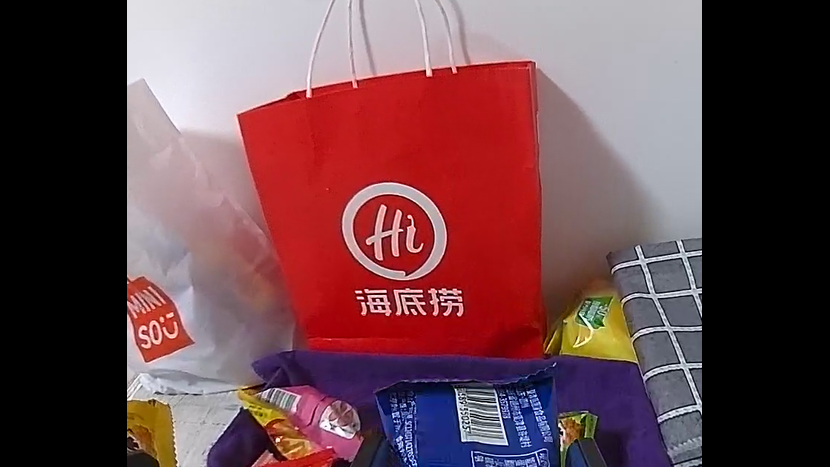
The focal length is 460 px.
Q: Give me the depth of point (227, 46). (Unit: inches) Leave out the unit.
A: 16.6
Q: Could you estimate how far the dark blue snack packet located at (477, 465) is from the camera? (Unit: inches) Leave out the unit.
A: 3.8
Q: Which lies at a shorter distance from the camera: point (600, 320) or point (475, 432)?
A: point (475, 432)
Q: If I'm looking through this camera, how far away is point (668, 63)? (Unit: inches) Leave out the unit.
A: 13.9
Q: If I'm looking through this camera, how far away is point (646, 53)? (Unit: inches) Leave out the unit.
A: 14.0
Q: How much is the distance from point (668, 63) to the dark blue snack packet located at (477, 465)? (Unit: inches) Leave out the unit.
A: 15.6
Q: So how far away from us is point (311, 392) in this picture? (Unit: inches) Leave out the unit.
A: 12.8
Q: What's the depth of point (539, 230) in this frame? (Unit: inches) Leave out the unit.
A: 13.3
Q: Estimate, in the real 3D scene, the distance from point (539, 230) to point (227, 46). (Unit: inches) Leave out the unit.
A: 14.1
